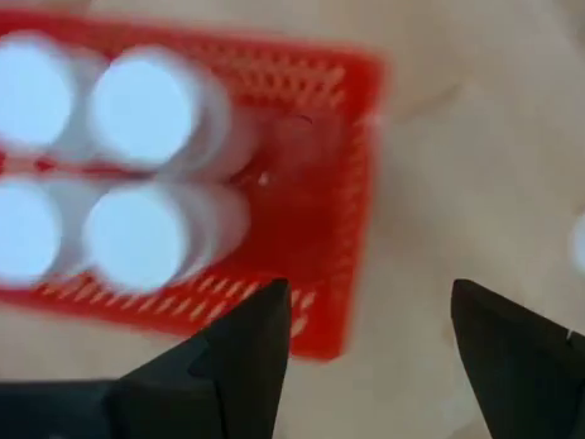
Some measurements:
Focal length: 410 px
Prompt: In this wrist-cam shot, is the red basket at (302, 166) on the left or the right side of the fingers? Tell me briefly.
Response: The red basket at (302, 166) lies to the gripper's left.

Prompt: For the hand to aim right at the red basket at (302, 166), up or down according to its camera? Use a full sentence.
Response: To aim directly at the red basket at (302, 166), the end effector must shift, in its own camera frame, up.

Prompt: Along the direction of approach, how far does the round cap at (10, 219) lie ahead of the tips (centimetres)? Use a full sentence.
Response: The axial distance from the jaws to the round cap at (10, 219) is 3.4 centimetres.

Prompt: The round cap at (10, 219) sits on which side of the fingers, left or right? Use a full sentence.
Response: Aligning the TCP with the round cap at (10, 219) requires a shift to the left.

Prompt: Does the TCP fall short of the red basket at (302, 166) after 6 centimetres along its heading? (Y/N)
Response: Y

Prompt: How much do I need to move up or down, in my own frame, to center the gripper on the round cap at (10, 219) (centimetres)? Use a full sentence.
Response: Seen from the wrist camera, the round cap at (10, 219) sits off the gripper axis vertically, at 1.0 centimetres up.

